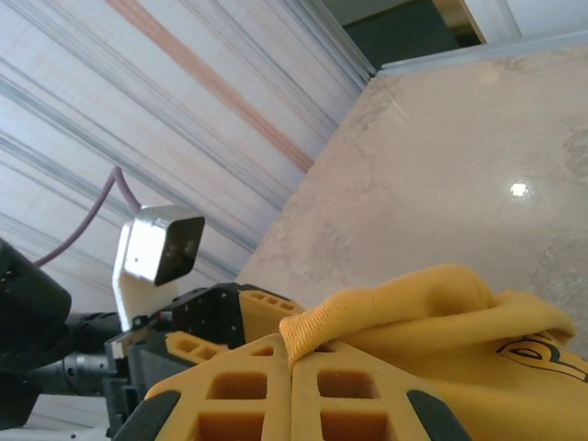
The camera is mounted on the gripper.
Depth to the shirt @ [308, 329], please. I need it in cm. Reply in plain English.
The depth is 8.3 centimetres.
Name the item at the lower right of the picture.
A piece of yellow clothing
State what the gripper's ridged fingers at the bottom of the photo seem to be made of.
They seem to be made of molded plastic or rubber.
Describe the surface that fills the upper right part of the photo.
It is a smooth, shiny beige surface with a marbled look.
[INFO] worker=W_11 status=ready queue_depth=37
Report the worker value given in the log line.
The worker value is W_11.
